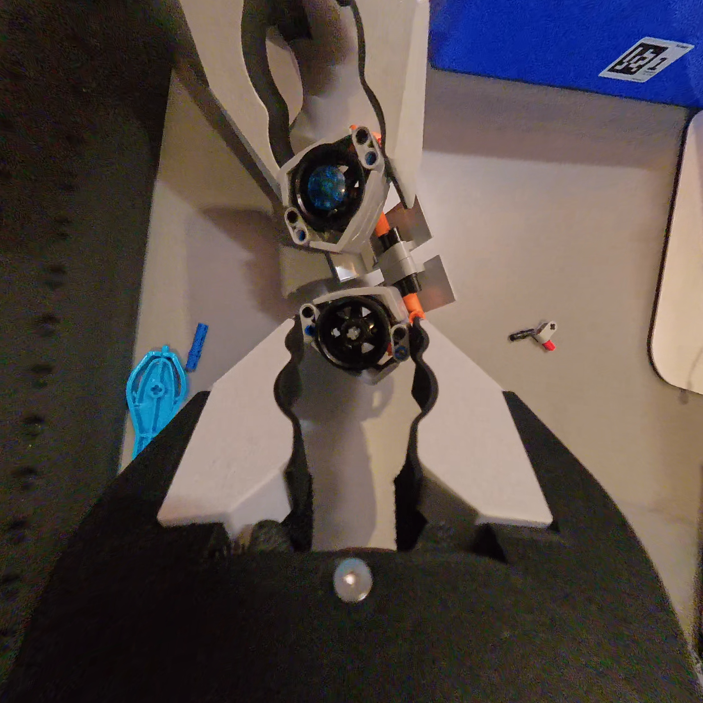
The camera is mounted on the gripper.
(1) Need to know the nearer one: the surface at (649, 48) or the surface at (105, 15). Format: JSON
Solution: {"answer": "surface at (105, 15)"}
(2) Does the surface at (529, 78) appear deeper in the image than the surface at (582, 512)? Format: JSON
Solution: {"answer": true}
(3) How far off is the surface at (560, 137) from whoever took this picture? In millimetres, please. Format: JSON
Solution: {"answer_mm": 233}
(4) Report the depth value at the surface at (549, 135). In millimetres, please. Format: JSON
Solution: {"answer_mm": 231}
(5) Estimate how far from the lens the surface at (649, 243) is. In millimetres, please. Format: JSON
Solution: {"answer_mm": 249}
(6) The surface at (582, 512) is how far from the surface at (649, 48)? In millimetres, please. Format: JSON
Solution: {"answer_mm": 291}
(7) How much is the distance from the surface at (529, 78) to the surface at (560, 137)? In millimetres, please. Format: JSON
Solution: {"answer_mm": 45}
